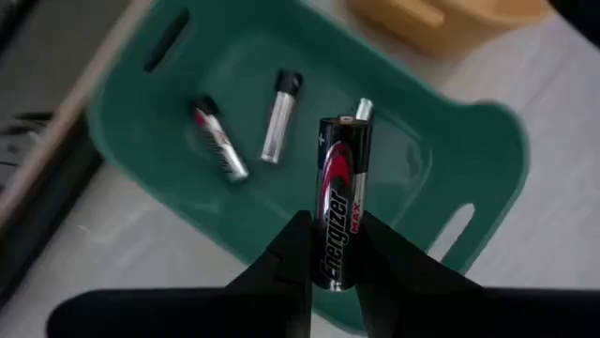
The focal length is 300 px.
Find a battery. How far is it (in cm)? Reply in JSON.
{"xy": [344, 131], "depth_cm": 7.7}
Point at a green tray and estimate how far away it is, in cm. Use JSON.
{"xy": [211, 47], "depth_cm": 15.6}
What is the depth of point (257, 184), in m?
0.16
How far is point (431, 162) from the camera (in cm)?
16.3
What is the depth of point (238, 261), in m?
0.17
